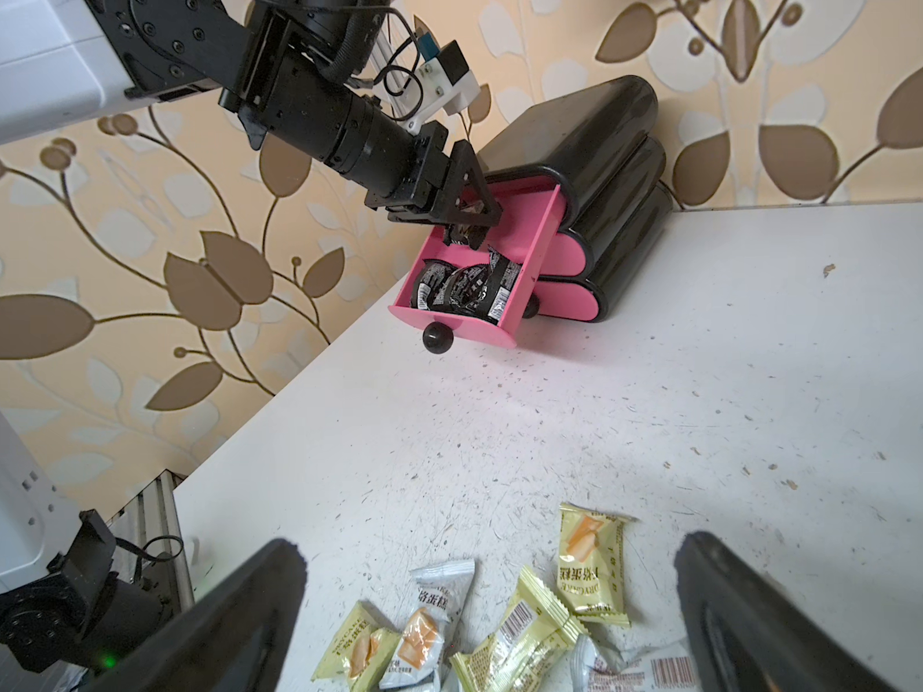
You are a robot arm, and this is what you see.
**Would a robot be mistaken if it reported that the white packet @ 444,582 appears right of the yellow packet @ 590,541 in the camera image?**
yes

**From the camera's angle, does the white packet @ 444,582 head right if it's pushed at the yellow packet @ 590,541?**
yes

